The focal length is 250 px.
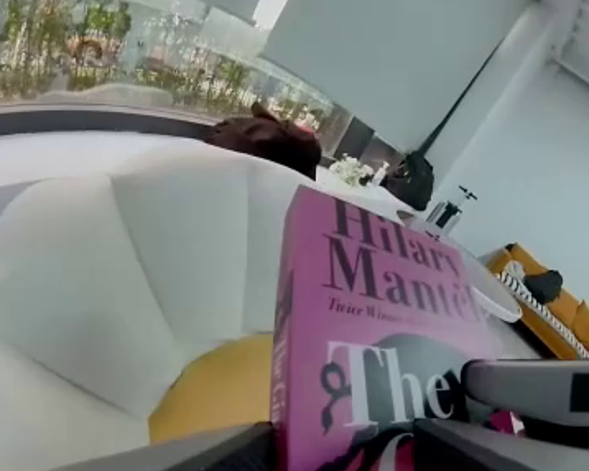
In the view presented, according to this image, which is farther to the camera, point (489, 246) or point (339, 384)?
point (489, 246)

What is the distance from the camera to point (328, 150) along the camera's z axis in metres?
1.377

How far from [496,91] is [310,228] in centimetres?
233.5

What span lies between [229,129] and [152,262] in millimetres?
500

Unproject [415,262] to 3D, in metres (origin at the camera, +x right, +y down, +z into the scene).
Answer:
(0.067, 0.013, 0.127)

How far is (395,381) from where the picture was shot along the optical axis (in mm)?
87

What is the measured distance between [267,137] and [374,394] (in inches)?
29.00

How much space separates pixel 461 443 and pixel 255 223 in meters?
0.467

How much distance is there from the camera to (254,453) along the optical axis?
2.33 inches

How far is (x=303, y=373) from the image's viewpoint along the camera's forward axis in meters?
0.084

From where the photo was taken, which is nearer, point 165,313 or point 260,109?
point 165,313

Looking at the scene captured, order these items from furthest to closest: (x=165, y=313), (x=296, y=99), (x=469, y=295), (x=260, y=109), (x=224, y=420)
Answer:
(x=296, y=99)
(x=260, y=109)
(x=165, y=313)
(x=224, y=420)
(x=469, y=295)

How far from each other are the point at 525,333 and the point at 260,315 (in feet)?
8.798

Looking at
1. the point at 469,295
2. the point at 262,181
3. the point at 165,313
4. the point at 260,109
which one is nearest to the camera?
the point at 469,295

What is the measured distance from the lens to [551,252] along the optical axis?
1.855m

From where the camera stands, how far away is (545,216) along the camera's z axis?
1909mm

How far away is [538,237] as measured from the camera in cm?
195.5

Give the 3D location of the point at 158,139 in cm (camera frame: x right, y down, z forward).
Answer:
(-38.0, -28.0, 68.2)

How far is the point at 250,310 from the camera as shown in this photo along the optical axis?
47.8 cm

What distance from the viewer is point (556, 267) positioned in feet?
5.935

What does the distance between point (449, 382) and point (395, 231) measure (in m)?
0.089

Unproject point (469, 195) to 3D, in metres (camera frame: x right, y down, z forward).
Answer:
(1.853, -0.532, 2.329)

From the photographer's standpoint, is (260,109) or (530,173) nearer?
(260,109)
